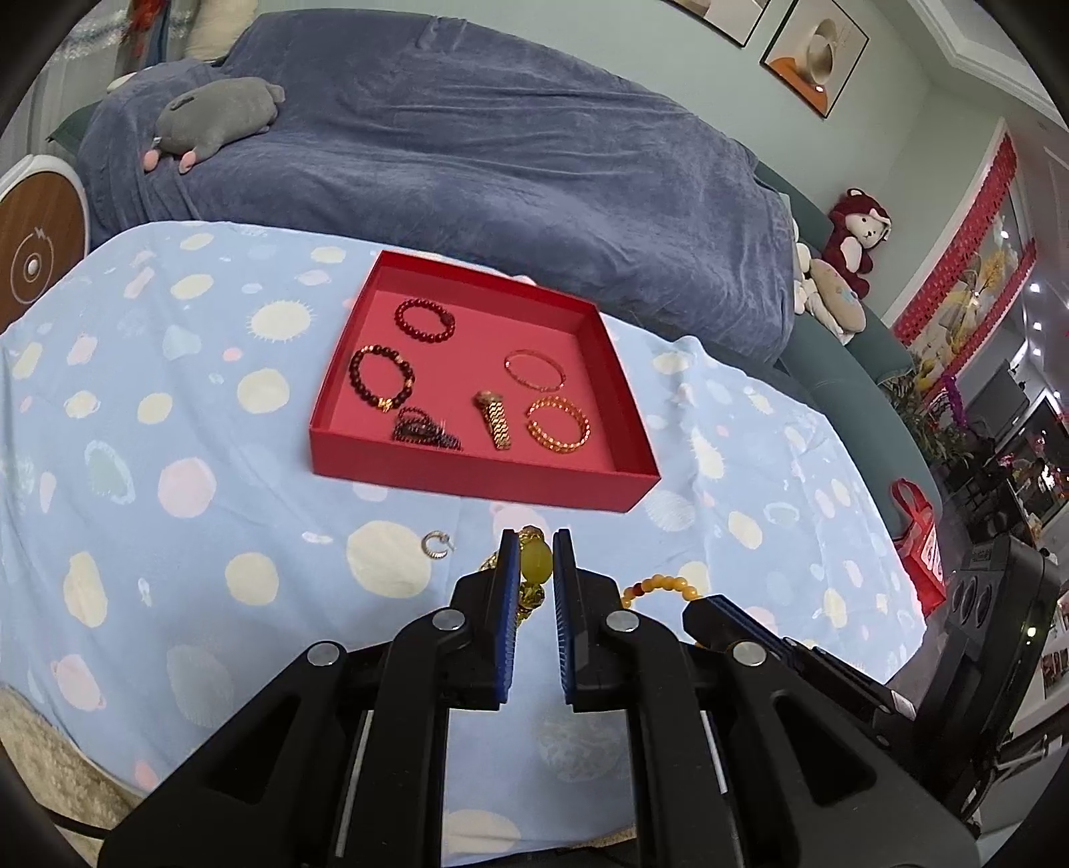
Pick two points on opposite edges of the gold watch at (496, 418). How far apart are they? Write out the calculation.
Actual span ≈ 5.3 cm
Opposite edges: (484, 391), (510, 448)
Apparent span = √((510 − 484)² + (448 − 391)²) = 63 px
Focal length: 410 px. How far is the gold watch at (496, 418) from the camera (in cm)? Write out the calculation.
Depth = focal length × actual span / apparent span = 410 × 5.3 / 63 = 34.5 cm
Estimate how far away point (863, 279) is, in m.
1.669
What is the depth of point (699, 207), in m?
1.211
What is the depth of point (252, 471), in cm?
22.5
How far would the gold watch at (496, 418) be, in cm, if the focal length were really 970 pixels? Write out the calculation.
Depth = focal length × actual span / apparent span = 970 × 5.3 / 63 = 81.6 cm
